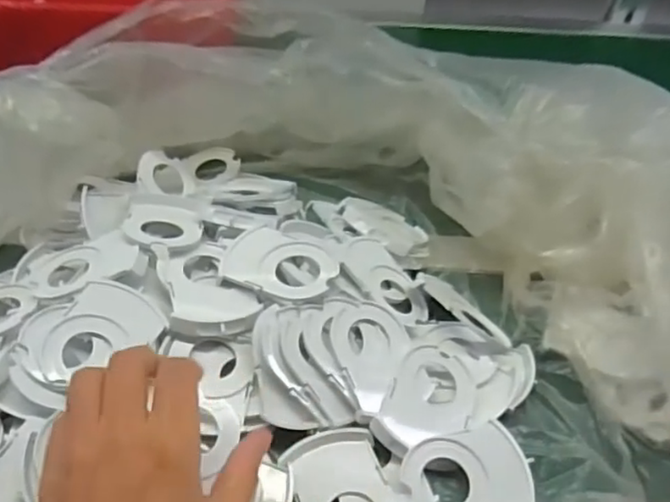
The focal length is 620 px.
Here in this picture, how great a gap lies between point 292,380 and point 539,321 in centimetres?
18.7

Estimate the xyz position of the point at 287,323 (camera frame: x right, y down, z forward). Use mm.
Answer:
(-30, 46, 380)

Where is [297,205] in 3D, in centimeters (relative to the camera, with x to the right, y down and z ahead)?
(-3.2, -3.5, 51.1)

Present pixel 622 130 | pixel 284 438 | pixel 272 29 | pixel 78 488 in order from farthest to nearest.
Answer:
pixel 272 29
pixel 622 130
pixel 284 438
pixel 78 488

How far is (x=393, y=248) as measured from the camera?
466mm

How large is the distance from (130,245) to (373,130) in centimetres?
22.5

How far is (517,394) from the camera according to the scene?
396 millimetres

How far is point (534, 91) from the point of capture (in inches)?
18.21

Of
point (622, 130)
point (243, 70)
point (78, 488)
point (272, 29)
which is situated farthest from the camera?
point (272, 29)

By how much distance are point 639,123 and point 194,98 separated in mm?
313

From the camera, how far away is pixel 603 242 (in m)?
0.428

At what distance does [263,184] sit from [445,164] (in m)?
0.144

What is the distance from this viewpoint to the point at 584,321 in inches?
16.77

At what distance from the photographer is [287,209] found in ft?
1.628

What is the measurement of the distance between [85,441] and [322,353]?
0.168 meters

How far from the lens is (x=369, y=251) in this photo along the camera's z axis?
0.445 metres

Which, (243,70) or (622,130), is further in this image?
(243,70)

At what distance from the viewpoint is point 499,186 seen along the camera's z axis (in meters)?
0.457

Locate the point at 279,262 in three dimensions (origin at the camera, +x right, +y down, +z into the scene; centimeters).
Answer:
(-3.8, 0.9, 41.3)

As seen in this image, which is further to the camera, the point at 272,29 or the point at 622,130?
the point at 272,29

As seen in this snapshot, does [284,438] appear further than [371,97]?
No

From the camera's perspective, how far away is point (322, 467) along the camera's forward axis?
0.353m

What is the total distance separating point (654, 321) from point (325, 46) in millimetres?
313
